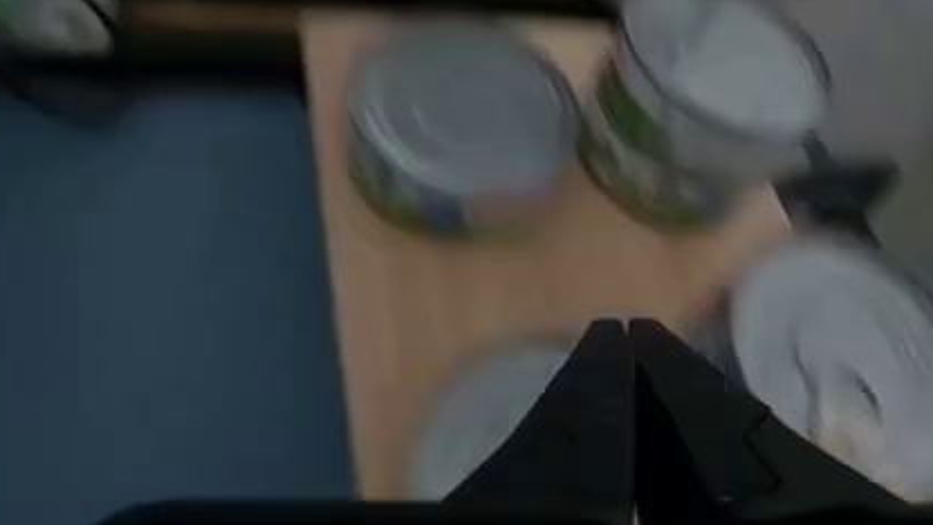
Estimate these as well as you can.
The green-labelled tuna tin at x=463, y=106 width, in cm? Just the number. 8.2
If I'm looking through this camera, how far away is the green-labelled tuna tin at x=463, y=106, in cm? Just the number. 26.3
